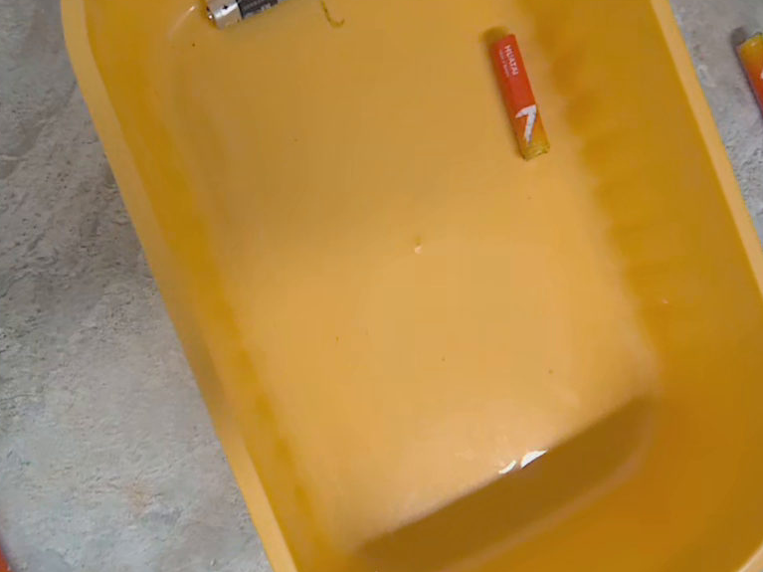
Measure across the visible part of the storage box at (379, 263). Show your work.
True span: about 17.3 cm
Opposite edges: (180, 341), (718, 132)
Span in pixels = sqrt((718 - 180)^2 + (341 - 132)^2) = 577 px
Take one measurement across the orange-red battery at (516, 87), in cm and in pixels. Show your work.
True span: about 4.5 cm
Opposite edges: (500, 32), (536, 157)
Span in pixels = sqrt((536 - 500)^2 + (157 - 32)^2) = 130 px
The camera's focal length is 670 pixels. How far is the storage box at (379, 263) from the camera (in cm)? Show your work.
Distance from the camera = focal length * true span / span in pixels = 670 * 17.3 / 577 = 20.1 cm
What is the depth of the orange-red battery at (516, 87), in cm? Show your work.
Distance from the camera = focal length * true span / span in pixels = 670 * 4.5 / 130 = 23.2 cm
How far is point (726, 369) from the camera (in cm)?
22.6
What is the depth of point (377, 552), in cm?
23.4
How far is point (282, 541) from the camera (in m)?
0.178
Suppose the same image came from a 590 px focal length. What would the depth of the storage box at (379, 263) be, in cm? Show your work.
Distance from the camera = focal length * true span / span in pixels = 590 * 17.3 / 577 = 17.7 cm
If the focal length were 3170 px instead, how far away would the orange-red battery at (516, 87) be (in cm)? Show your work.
Distance from the camera = focal length * true span / span in pixels = 3170 * 4.5 / 130 = 109.7 cm
